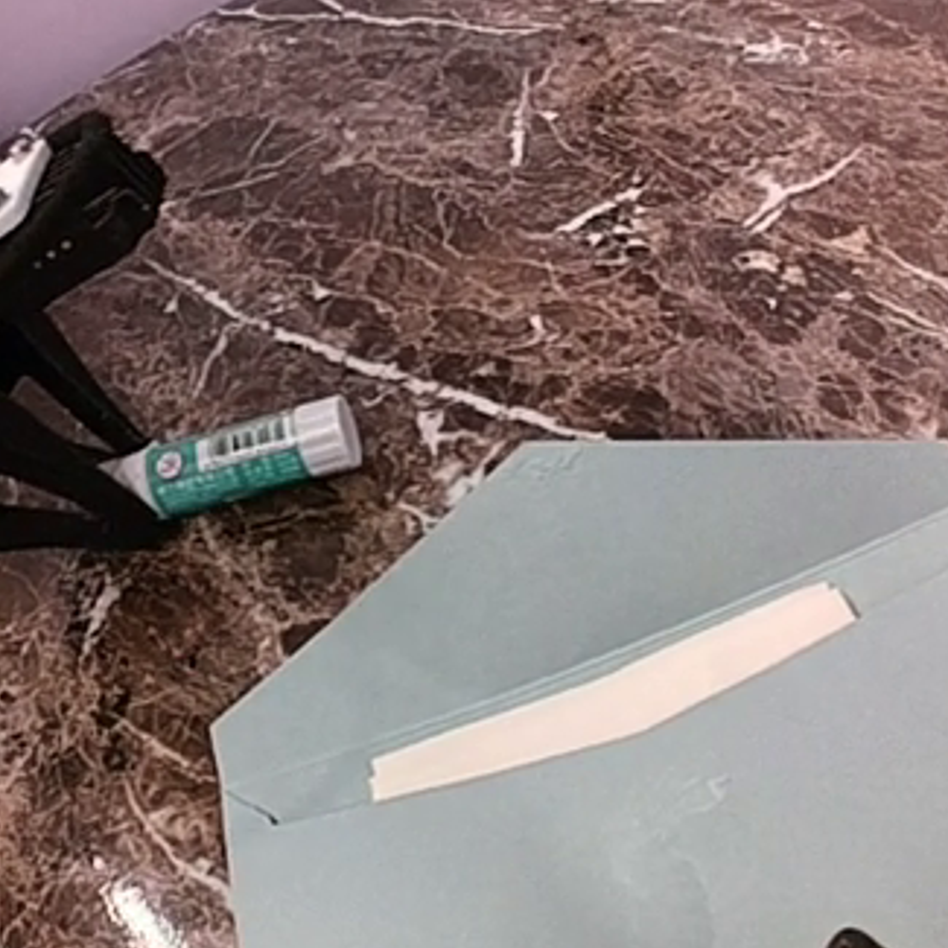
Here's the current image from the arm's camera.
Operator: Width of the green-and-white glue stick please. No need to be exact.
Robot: approx. 23 millimetres
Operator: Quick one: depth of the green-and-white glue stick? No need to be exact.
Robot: approx. 312 millimetres
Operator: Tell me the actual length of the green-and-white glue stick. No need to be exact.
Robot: approx. 75 millimetres
